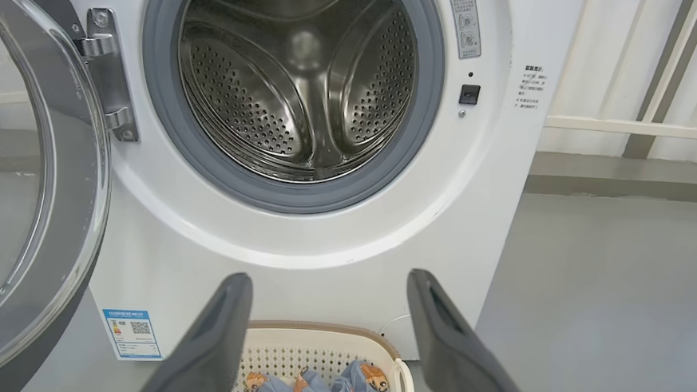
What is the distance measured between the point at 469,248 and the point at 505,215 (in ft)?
0.219

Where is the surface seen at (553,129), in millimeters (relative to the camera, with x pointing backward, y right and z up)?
(-1534, 784, 251)

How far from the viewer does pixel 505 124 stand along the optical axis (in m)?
0.466

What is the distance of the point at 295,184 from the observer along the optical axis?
0.525m

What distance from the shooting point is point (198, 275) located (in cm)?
53.5

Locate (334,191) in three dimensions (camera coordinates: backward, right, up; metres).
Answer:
(-0.512, -0.018, 0.005)

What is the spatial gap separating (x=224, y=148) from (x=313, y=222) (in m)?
0.148

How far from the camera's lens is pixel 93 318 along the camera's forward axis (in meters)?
0.697

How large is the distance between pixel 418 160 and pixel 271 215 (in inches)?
7.99

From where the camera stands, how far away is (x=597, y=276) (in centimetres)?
94.8

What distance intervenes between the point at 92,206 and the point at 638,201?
1573 millimetres

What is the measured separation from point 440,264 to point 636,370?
0.472 meters

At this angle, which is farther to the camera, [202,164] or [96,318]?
[96,318]

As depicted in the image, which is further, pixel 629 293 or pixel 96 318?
pixel 629 293

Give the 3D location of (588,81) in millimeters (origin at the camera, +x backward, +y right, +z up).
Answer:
(-1358, 810, 388)

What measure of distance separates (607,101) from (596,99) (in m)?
0.035

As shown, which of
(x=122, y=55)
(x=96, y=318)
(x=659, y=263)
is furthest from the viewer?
(x=659, y=263)

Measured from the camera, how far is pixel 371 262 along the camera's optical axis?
1.793 ft

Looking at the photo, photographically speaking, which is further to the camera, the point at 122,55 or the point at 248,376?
the point at 248,376

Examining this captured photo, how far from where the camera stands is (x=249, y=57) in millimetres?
690

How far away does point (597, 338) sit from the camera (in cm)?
76.3

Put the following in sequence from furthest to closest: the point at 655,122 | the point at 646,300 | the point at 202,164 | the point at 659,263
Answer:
the point at 655,122 > the point at 659,263 > the point at 646,300 > the point at 202,164

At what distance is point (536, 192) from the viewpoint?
135.9 centimetres
